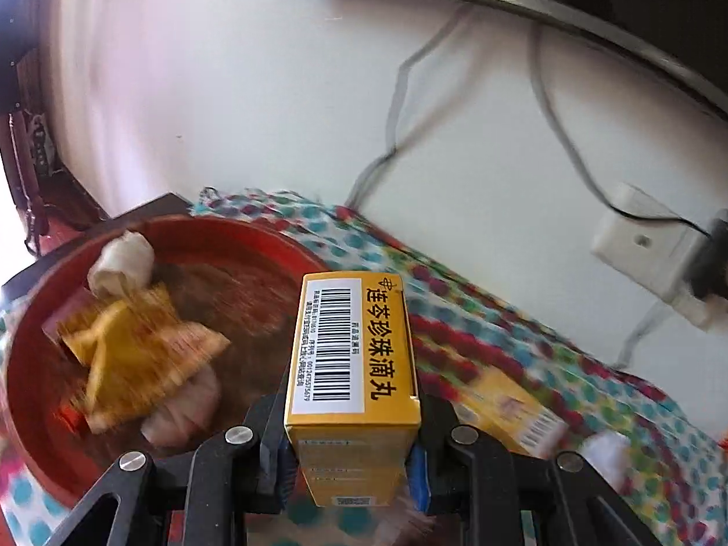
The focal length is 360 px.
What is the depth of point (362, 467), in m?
0.09
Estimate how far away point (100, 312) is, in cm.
25.7
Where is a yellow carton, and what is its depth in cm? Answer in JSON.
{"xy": [354, 405], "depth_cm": 7.7}
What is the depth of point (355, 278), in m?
0.11
